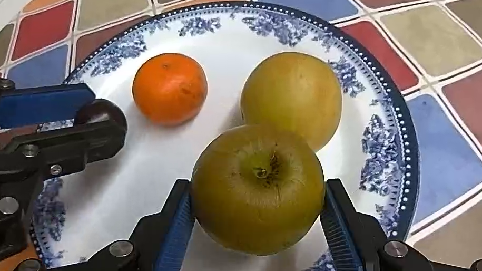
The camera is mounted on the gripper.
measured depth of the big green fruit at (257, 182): 10.0 centimetres
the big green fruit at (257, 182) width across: 4.4 centimetres
